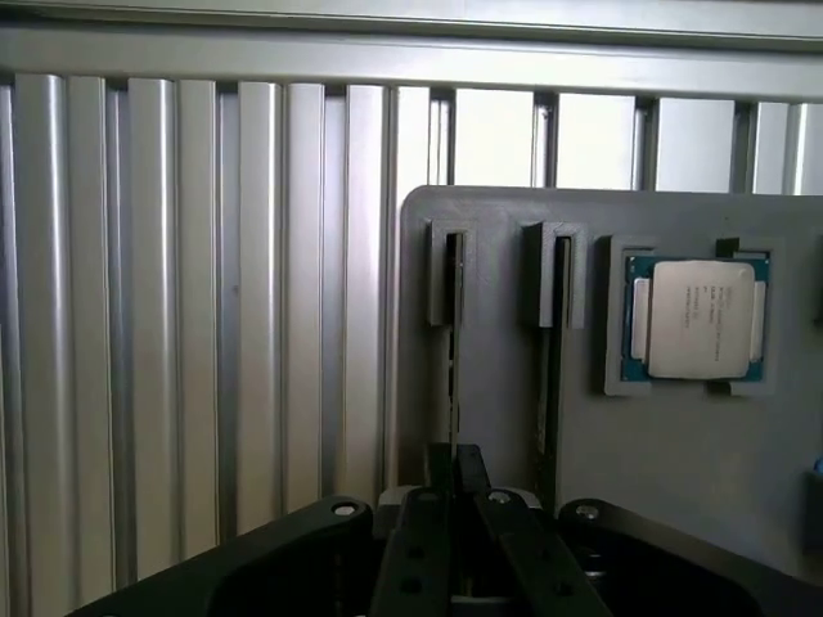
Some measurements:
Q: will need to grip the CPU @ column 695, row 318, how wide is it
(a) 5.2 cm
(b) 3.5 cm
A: (a) 5.2 cm
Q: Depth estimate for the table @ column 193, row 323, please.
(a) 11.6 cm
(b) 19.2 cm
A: (b) 19.2 cm
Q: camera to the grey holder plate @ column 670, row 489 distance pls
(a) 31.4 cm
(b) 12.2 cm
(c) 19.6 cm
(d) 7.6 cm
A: (c) 19.6 cm
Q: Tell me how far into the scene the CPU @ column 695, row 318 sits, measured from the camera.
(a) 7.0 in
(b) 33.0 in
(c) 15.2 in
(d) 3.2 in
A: (a) 7.0 in
